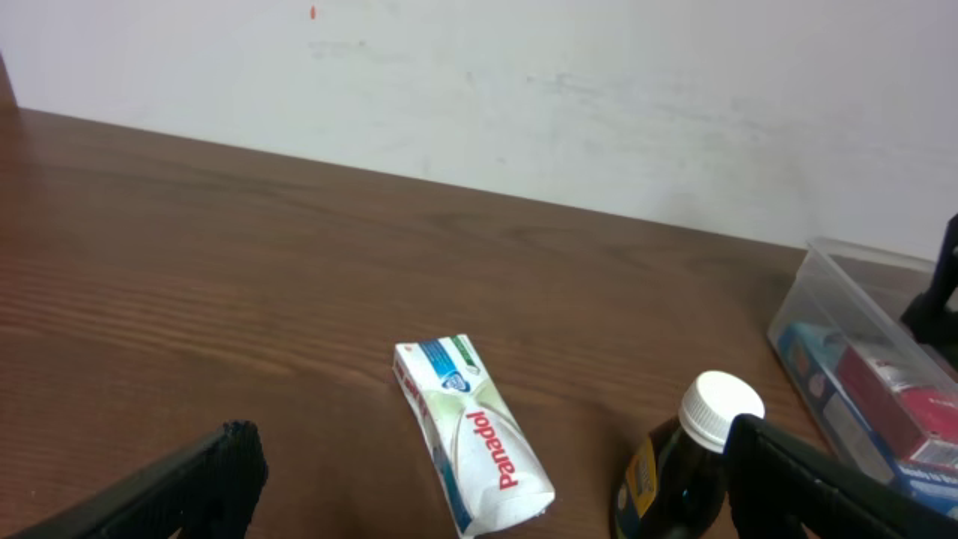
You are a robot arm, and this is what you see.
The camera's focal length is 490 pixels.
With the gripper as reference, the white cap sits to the right.
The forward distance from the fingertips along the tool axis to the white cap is 9.2 cm.
